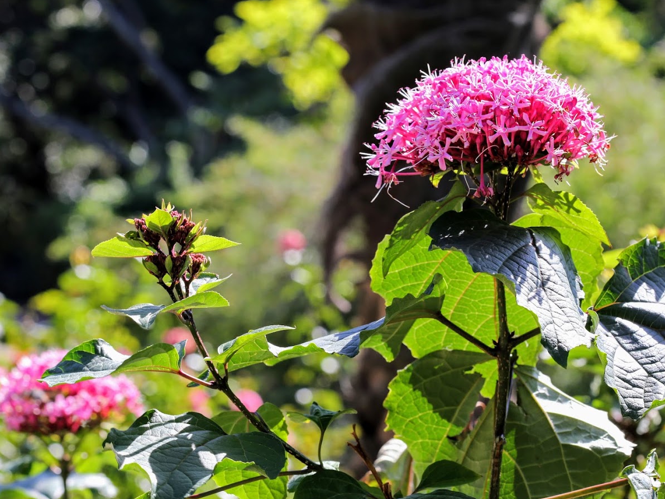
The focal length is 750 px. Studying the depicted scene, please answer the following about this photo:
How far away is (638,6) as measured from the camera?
1562 centimetres

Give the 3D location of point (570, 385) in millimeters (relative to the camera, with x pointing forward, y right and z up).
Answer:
(3022, 947, -542)

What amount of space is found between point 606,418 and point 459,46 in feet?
5.11

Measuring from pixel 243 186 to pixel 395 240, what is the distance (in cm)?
670

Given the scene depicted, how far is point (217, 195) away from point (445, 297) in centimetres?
697

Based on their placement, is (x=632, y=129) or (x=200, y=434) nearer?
(x=200, y=434)

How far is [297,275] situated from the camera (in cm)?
292

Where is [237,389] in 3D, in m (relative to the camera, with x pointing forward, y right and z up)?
(3.01, -0.38, -0.56)

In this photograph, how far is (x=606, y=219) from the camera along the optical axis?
15.2 ft

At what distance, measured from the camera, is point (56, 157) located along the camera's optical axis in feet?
65.7

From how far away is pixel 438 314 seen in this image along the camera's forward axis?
28.8 inches

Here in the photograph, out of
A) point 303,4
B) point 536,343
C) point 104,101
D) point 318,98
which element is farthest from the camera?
point 104,101

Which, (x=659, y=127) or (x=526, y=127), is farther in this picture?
(x=659, y=127)

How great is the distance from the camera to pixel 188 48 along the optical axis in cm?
1838

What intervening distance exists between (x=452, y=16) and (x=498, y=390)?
1813mm

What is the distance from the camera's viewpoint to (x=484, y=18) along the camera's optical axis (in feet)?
7.41

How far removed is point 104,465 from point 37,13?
2008cm

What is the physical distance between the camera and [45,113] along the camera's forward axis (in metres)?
18.7

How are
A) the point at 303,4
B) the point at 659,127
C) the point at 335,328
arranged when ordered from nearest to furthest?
the point at 335,328
the point at 659,127
the point at 303,4

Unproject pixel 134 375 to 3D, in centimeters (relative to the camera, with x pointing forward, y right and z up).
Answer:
(271, -72, -45)

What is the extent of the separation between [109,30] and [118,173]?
3.50 metres

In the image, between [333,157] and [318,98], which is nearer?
[333,157]

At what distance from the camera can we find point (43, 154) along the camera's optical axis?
65.1 feet
